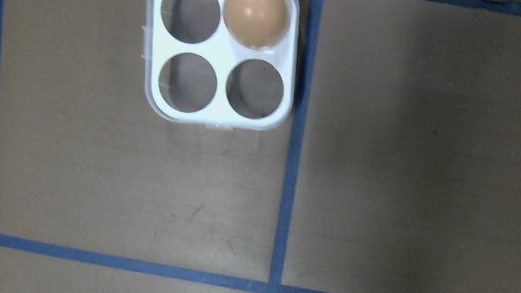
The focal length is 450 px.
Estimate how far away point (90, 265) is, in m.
0.360
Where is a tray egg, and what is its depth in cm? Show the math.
Pixel: (256, 13)
Edge pixels: (223, 13), (287, 13)
Size in the image = 287 - 223 = 64 px
Real size ~ 4.0 cm
Depth = focal length * real size / size in the image = 450 * 4.0 / 64 = 28.1 cm
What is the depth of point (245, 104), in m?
0.330
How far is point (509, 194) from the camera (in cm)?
33.8
